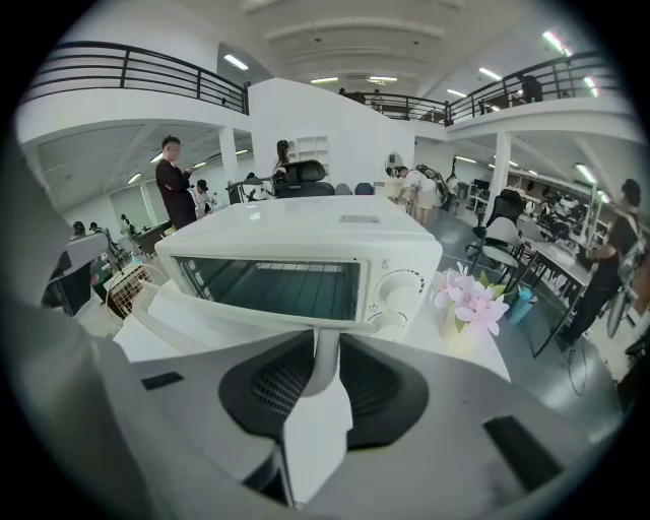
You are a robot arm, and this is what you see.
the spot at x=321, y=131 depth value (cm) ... 294.9
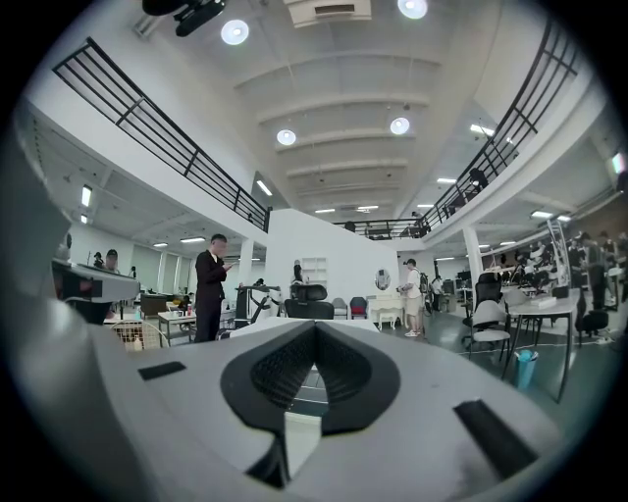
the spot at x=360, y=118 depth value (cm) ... 399.5
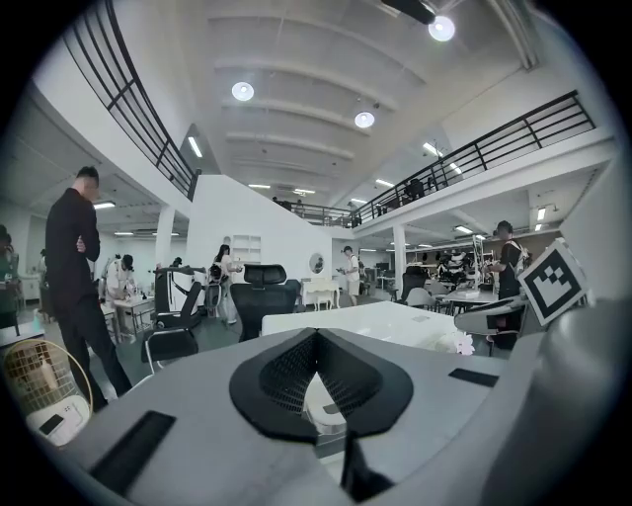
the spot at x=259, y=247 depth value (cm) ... 370.4
